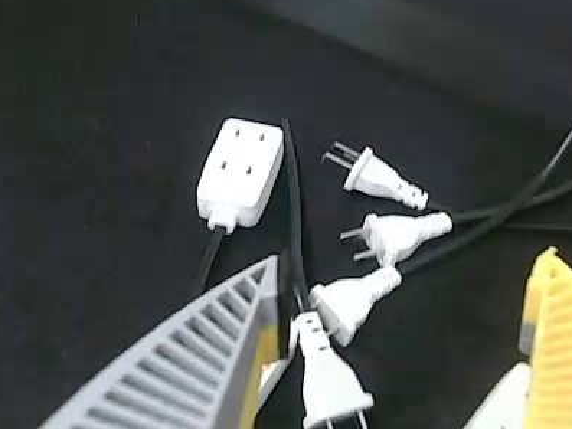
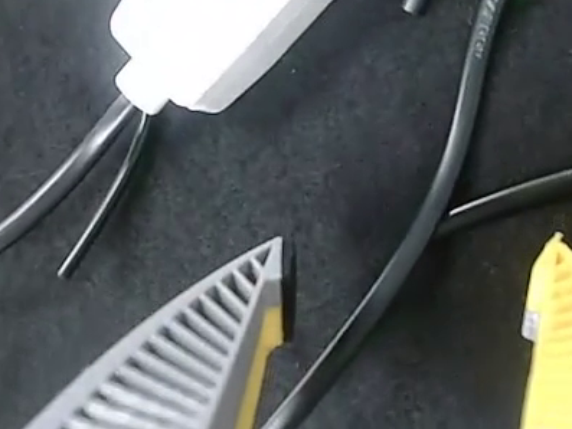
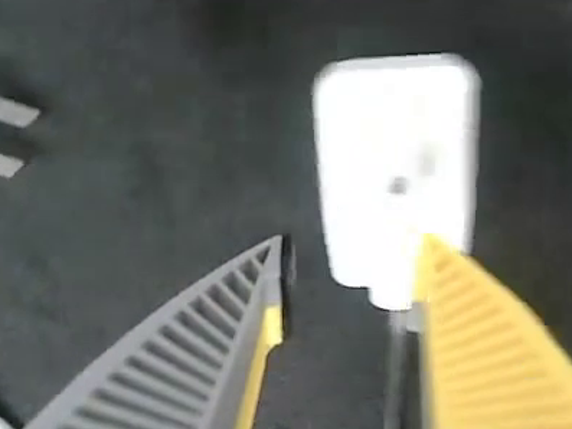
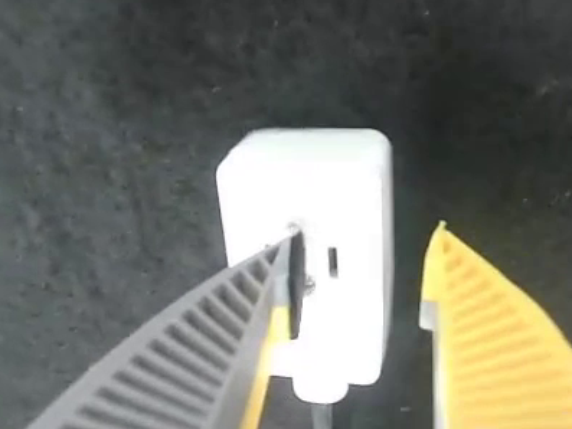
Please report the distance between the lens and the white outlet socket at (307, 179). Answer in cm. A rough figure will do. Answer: 12
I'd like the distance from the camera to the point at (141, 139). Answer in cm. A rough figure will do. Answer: 13
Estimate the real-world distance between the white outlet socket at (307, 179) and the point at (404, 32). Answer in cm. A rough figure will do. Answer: 3
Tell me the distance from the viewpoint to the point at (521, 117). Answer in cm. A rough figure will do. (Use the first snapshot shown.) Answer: 36
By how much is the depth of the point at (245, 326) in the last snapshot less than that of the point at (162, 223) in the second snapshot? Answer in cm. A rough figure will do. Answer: 5
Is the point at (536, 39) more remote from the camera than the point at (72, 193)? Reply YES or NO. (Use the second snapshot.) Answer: NO
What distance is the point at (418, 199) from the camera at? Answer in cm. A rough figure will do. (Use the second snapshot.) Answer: 13
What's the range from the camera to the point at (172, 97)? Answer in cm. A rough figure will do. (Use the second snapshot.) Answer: 14
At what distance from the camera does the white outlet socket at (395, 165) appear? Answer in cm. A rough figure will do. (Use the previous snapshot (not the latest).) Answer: 16
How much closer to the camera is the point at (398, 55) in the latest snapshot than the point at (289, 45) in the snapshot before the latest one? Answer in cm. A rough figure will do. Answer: 3
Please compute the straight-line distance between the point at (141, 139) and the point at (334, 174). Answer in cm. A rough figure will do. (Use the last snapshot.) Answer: 4
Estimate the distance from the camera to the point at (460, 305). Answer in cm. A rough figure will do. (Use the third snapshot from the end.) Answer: 13
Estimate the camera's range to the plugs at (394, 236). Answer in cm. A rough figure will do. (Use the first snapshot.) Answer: 28
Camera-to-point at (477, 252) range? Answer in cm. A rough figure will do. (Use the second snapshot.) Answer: 13
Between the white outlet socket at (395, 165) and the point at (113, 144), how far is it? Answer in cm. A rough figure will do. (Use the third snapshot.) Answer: 7
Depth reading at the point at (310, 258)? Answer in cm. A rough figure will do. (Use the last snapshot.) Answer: 13
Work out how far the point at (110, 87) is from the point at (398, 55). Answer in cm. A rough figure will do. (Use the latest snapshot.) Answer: 6
